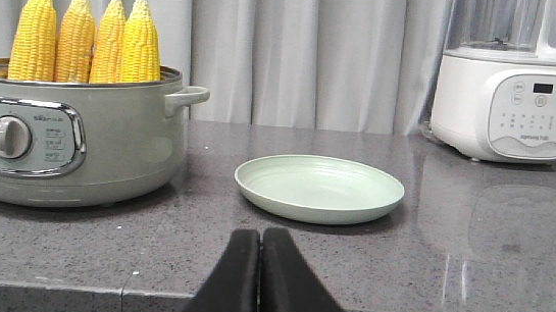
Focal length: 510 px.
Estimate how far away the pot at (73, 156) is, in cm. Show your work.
Real size: about 12.3 cm
Edges: (71, 206), (77, 83)
Size in pixels = sqrt((77 - 71)^2 + (206 - 83)^2) = 123 px
Depth = focal length * real size / size in pixels = 510 * 12.3 / 123 = 51.0 cm
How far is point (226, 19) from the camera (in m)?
0.986
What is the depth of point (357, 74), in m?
0.994
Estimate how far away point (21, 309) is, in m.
0.397
